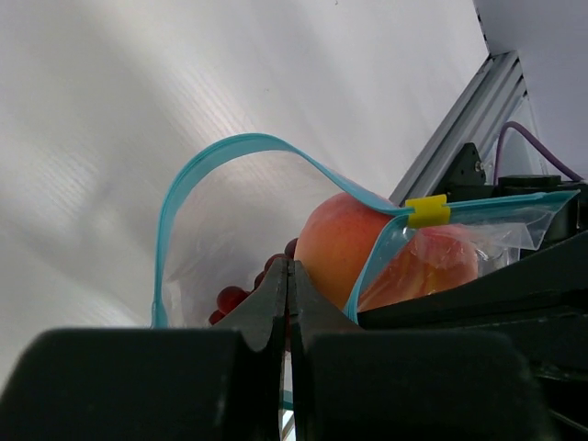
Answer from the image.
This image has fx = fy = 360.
Range to the orange-red peach?
1: 13.8 cm
2: 9.5 cm
Answer:
1
What's the grasp width for the yellow slider?
Answer:
1.4 cm
